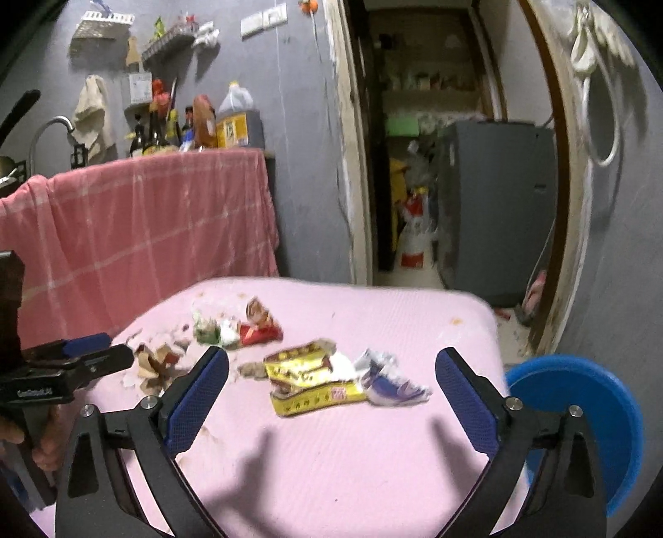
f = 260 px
1. Does the camera see the surface at (354,258) at a greater distance than the blue-white wrapper at (390,377)? Reply YES or NO.
YES.
2. Estimate the distance between the camera and the pink checked cloth at (145,232). Round it. Reply in plain English.
Its depth is about 33 cm.
3. Which is the closer of the two, the surface at (472,85) or the crumpled yellow packet at (307,381)? Reply in plain English.
The crumpled yellow packet at (307,381) is closest.
4. Guess how far the grey appliance at (497,199) is from the lens. Round it. Reply in plain English.
Approximately 83 cm.
5. does the doorway at (435,166) sit closer to the lens than the surface at (343,224) does
Reply YES or NO.
NO.
